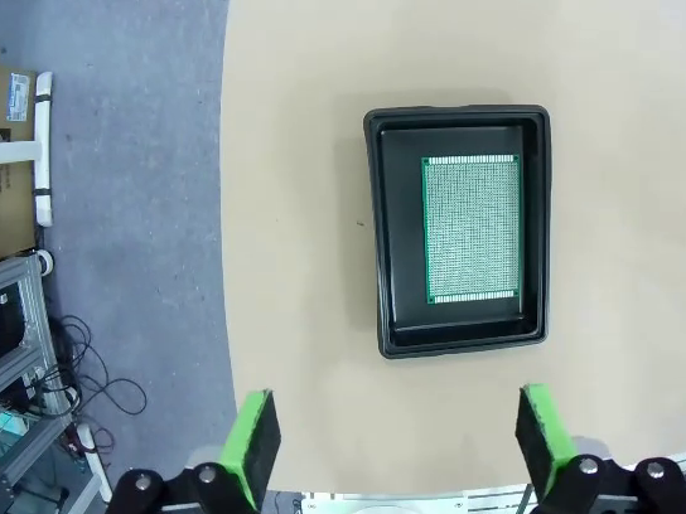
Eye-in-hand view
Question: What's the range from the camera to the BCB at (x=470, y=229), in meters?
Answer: 0.361 m

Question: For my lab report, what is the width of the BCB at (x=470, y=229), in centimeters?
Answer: 7.9 cm

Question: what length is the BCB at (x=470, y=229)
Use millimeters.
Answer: 119 mm

